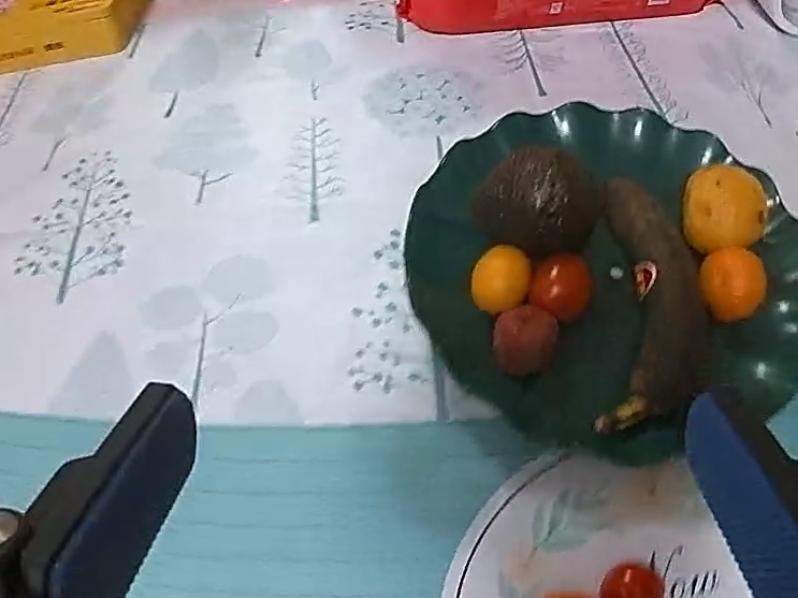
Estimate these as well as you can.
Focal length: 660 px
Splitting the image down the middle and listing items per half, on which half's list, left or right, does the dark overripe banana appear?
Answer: Right
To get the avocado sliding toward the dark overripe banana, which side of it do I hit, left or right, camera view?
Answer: Left
